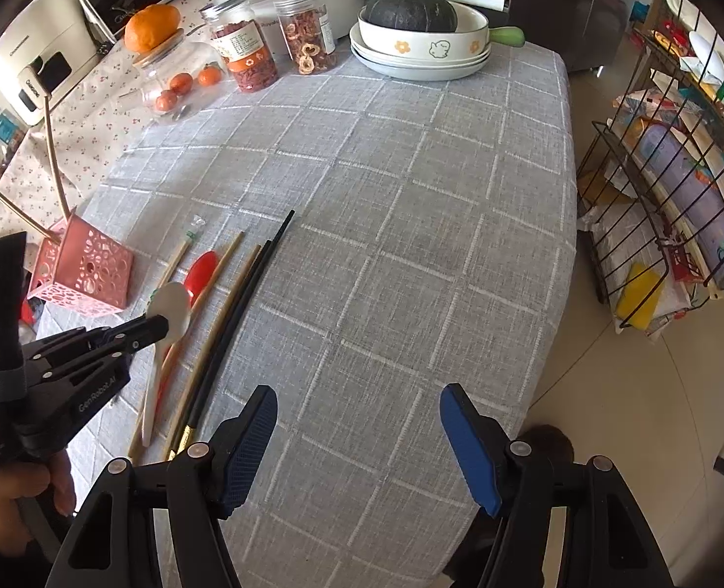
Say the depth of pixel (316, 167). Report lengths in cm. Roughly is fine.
Approximately 26 cm.
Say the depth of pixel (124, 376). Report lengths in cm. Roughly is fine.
Approximately 12 cm.
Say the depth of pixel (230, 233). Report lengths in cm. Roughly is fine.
Approximately 25 cm.
